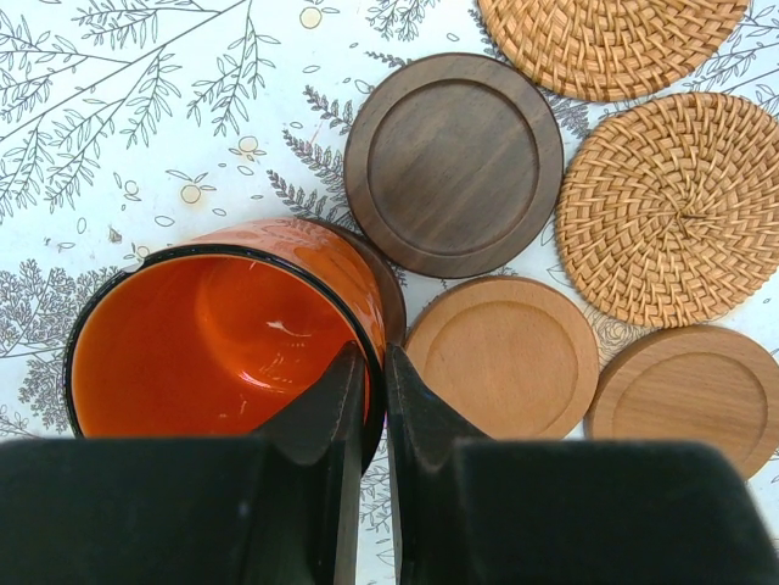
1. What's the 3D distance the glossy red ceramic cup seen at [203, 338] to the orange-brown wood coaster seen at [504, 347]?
That's roughly 12.8 centimetres.
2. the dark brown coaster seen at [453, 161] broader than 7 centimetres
Yes
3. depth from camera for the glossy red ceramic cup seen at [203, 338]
18.7 centimetres.
